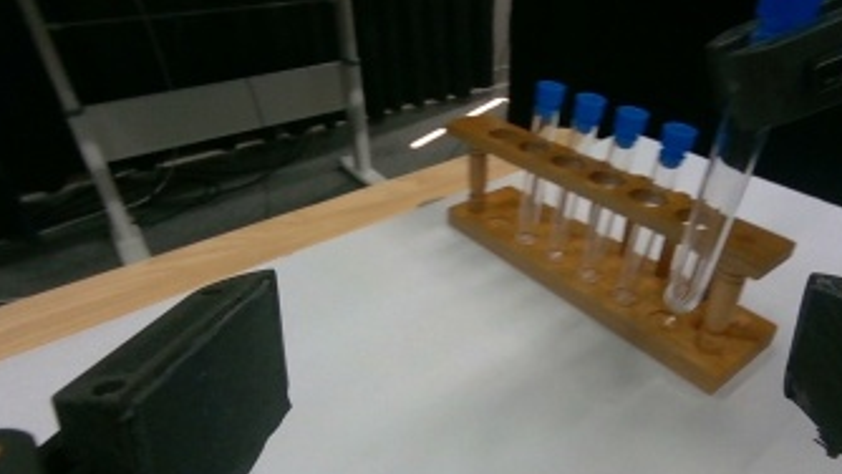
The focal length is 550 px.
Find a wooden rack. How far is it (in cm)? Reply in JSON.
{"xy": [709, 341], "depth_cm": 30.2}
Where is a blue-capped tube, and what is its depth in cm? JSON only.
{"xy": [785, 11], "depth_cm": 15.6}
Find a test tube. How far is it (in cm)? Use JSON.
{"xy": [548, 89], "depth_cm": 33.6}
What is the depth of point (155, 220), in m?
1.677
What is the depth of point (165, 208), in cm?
173.5
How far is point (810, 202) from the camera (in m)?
0.482
